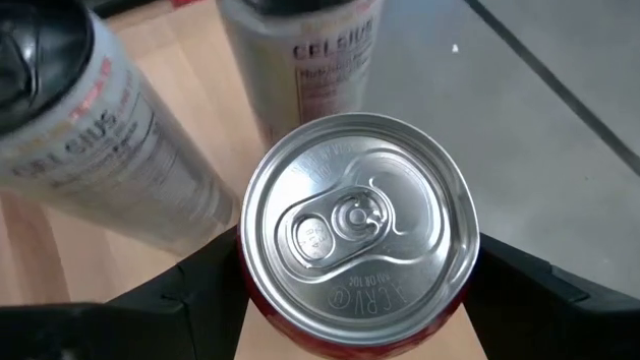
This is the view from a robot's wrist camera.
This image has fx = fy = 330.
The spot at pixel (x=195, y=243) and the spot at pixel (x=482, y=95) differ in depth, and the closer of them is the spot at pixel (x=195, y=243).
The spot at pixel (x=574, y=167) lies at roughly 1.4 m from the camera.
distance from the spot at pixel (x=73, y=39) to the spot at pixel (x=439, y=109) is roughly 1.5 m
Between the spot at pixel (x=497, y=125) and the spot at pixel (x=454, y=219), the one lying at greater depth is the spot at pixel (x=497, y=125).
